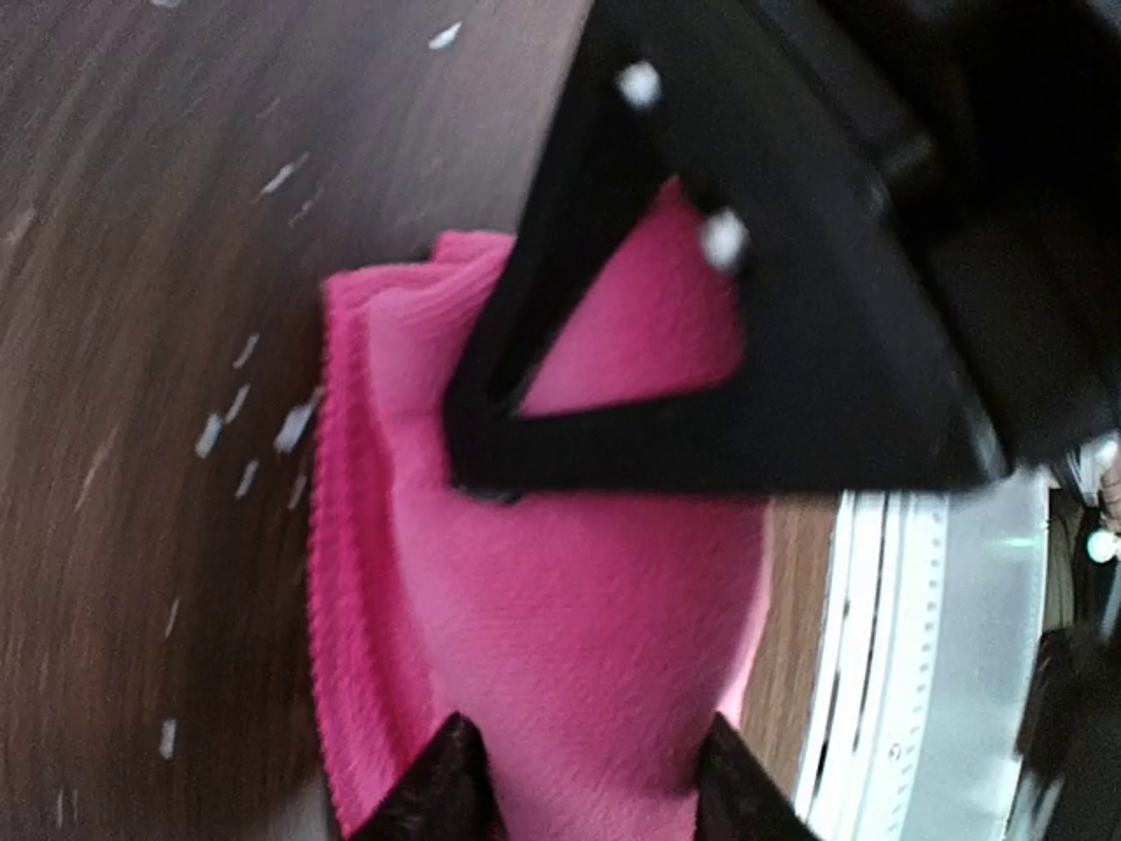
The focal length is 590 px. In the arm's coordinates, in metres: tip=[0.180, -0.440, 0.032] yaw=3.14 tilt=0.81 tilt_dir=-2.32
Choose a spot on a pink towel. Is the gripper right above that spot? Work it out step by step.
Pink towel: pixel (585, 622)
Spot straight below the gripper: (581, 743)
Offset right in the image ≈ -0.010 m
Offset up in the image ≈ 0.025 m
Image right, in the arm's axes = (cos(yaw), sin(yaw)) = (cos(3.14), sin(3.14)) = (-1.000, 0.002)
Image up, in the arm's axes = (-sin(yaw), cos(yaw)) = (-0.002, -1.000)
Move = offset right × image right + offset up × image up = -0.010 × (-1.000, 0.002) + 0.025 × (-0.002, -1.000) = (0.010, -0.025) m
Target = tip + move = (0.180, -0.440) + (0.010, -0.025) = (0.190, -0.465) m
Distance to move = √(0.010² + (-0.025)²) = 0.027 m
Lined up (within 0.02 m)? 0.027 ≥ 0.02, so no
